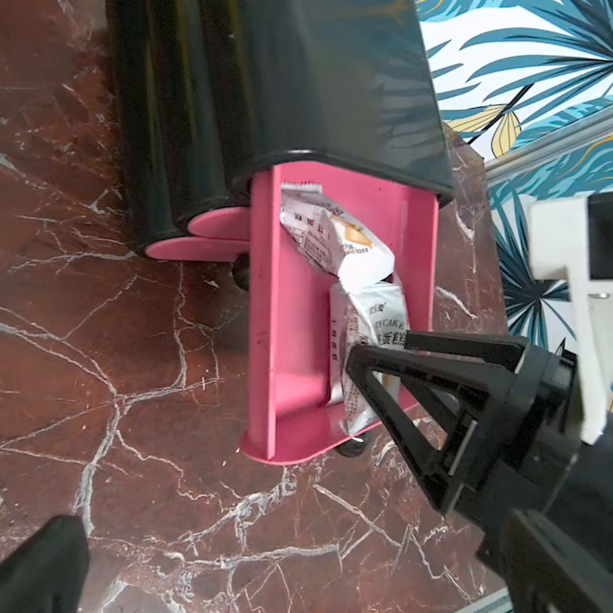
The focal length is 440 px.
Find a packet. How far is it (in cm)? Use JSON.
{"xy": [335, 241], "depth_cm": 24.5}
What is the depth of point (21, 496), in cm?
25.5
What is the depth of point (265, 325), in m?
0.235
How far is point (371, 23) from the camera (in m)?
0.288
